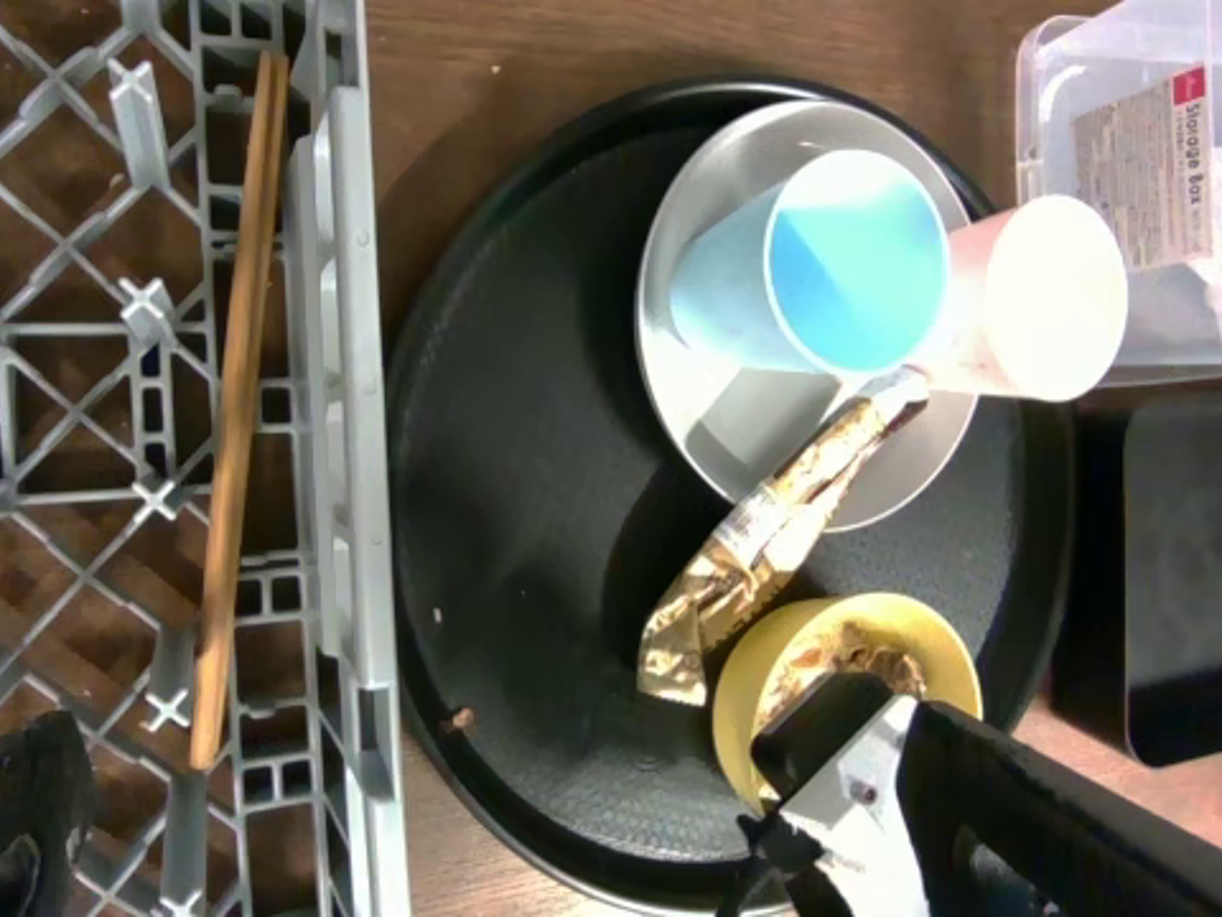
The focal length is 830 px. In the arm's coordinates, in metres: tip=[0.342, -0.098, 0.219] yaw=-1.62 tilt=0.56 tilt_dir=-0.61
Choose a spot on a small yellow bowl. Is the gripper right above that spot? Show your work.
Small yellow bowl: pixel (757, 681)
Going straight down, the gripper lands at: (321, 570)
Offset right in the image ~ 0.178 m
Offset up in the image ~ -0.053 m
Image right, in the arm's axes = (cos(yaw), sin(yaw)) = (cos(-1.62), sin(-1.62)) = (-0.049, -0.999)
Image up, in the arm's axes = (-sin(yaw), cos(yaw)) = (0.999, -0.049)
Move = offset right * image right + offset up * image up = 0.178 * (-0.049, -0.999) + (-0.053) * (0.999, -0.049) = (-0.062, -0.175) m
Target = tip + move = (0.342, -0.098) + (-0.062, -0.175) = (0.280, -0.273) m
Length of the move = sqrt((-0.062)**2 + (-0.175)**2) = 0.186 m
Lined up (within 0.02 m)? 0.186 >= 0.02, so no
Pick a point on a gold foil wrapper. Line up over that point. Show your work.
Gold foil wrapper: pixel (767, 520)
Going straight down, the gripper lands at: (321, 570)
Offset right in the image ~ 0.183 m
Offset up in the image ~ 0.012 m
Image right, in the arm's axes = (cos(yaw), sin(yaw)) = (cos(-1.62), sin(-1.62)) = (-0.049, -0.999)
Image up, in the arm's axes = (-sin(yaw), cos(yaw)) = (0.999, -0.049)
Move = offset right * image right + offset up * image up = 0.183 * (-0.049, -0.999) + 0.012 * (0.999, -0.049) = (0.003, -0.183) m
Target = tip + move = (0.342, -0.098) + (0.003, -0.183) = (0.345, -0.281) m
Length of the move = sqrt(0.003**2 + (-0.183)**2) = 0.183 m
Lined up before the move (within 0.02 m)? 0.183 >= 0.02, so no
